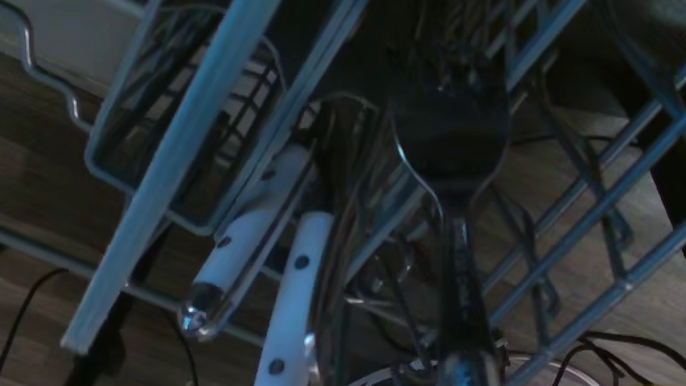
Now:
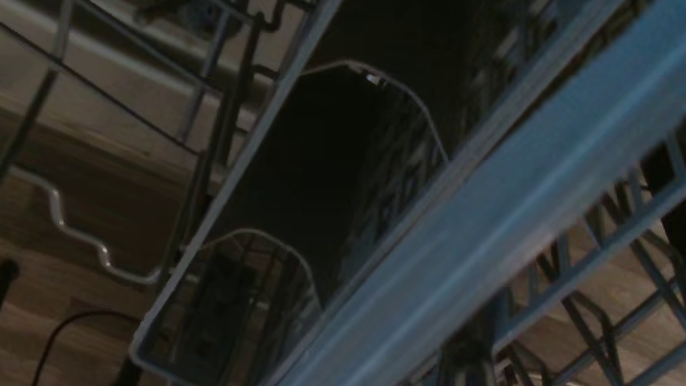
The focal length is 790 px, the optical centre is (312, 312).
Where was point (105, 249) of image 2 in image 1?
[74, 100]
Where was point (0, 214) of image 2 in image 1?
out of view
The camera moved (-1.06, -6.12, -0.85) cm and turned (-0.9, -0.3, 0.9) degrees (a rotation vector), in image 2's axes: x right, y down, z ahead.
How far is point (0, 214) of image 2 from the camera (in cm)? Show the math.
Same point in image 1: out of view, so can't triangulate
Depth by eye ≈ 122.2 cm
